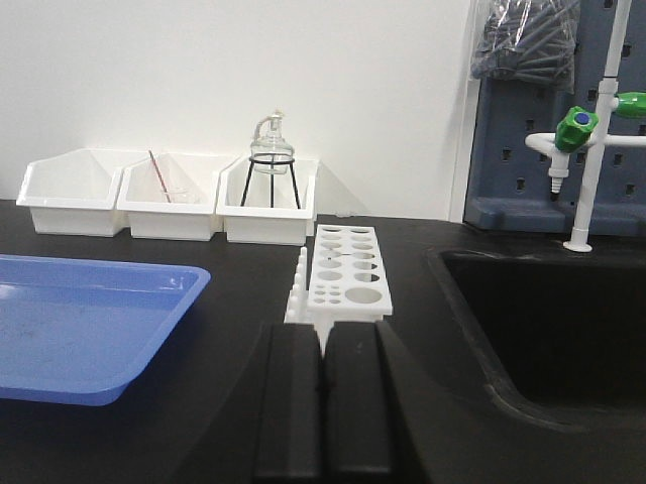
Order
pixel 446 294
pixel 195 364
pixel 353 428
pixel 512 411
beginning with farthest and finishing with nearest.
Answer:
1. pixel 446 294
2. pixel 195 364
3. pixel 512 411
4. pixel 353 428

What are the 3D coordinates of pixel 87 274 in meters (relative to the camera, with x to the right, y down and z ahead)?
(-0.292, 0.058, 0.625)

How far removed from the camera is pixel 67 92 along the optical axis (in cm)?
96.4

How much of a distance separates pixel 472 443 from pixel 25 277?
679 mm

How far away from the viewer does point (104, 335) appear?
516 mm

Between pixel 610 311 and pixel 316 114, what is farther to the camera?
pixel 316 114

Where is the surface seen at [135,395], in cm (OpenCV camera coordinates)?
(-15.9, 14.3, 42.9)

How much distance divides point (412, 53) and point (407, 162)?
202 millimetres

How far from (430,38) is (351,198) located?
330mm

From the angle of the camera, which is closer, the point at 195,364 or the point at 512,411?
the point at 512,411

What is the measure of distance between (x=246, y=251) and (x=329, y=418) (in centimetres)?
71.0

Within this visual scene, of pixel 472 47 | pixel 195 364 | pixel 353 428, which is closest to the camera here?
pixel 353 428

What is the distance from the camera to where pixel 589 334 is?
0.837m

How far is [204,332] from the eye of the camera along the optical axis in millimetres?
536

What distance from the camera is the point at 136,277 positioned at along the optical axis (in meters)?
0.621

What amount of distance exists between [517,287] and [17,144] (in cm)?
97.2

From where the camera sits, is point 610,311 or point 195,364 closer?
point 195,364

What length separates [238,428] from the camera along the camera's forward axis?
0.080 meters

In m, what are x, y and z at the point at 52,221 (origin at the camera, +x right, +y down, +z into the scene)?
(-0.438, -0.011, 0.818)

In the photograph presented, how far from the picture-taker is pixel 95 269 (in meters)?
0.625

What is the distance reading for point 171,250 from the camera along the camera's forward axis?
2.542ft

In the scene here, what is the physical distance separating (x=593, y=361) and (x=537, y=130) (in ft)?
1.366

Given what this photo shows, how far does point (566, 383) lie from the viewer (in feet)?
2.835
